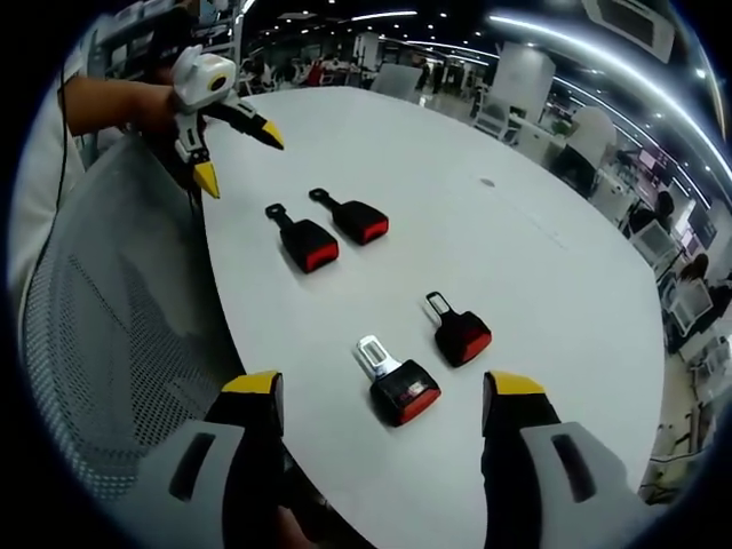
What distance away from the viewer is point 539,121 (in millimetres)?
2033

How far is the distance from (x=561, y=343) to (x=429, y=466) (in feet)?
0.878

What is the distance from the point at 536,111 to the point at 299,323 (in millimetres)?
3528

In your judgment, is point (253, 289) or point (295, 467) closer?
point (295, 467)

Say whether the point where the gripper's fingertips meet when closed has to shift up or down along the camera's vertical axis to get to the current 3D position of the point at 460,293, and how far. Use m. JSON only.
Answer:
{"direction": "up", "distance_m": 0.036}

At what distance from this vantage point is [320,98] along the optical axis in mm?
1033

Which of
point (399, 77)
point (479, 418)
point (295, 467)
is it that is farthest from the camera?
point (399, 77)

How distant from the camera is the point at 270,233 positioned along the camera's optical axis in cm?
33.4

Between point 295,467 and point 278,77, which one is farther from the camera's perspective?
point 278,77

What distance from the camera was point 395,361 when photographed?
0.232 metres

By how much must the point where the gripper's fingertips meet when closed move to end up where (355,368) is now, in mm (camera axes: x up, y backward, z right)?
(-30, -98, -21)

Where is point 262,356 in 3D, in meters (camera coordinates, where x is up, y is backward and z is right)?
(-0.082, -0.214, -0.110)

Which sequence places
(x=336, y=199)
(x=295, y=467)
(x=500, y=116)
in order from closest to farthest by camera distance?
(x=295, y=467)
(x=336, y=199)
(x=500, y=116)

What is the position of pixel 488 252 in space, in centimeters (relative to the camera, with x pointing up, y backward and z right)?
(3.9, -38.7, 20.2)

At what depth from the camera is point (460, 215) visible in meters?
0.450

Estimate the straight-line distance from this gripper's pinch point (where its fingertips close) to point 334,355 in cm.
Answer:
11.5

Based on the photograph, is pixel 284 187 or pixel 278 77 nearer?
pixel 284 187

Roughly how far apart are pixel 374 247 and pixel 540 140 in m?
3.019

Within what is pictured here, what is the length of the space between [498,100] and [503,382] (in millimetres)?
3647

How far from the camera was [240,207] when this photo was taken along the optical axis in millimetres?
368

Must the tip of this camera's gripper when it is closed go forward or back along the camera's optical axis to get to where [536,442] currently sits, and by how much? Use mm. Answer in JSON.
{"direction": "back", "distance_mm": 80}

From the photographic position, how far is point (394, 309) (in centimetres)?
27.8

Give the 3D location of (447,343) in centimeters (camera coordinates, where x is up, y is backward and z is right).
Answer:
(-7.2, -23.7, 7.8)

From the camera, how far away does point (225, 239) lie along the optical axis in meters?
0.313

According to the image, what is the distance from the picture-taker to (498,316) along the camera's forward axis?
294 millimetres

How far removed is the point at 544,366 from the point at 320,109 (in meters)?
1.148

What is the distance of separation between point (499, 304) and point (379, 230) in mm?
202
